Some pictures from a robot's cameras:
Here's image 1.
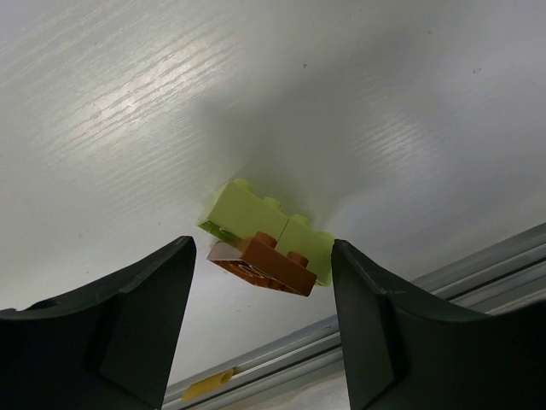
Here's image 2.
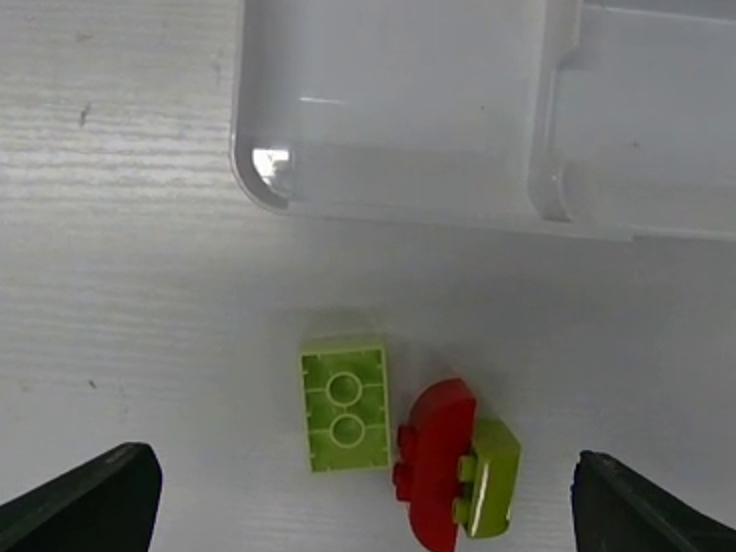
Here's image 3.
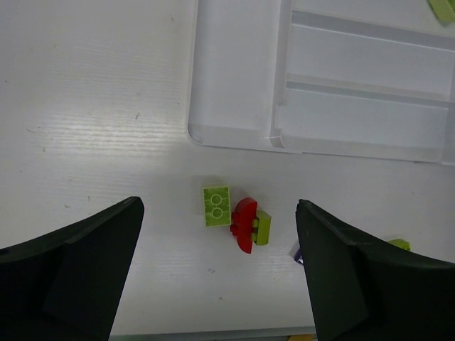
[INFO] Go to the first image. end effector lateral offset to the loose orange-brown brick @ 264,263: 0.3 centimeters to the right
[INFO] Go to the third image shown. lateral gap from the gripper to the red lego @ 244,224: 2.5 centimeters to the right
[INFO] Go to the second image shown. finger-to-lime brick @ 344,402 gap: 14.0 centimeters
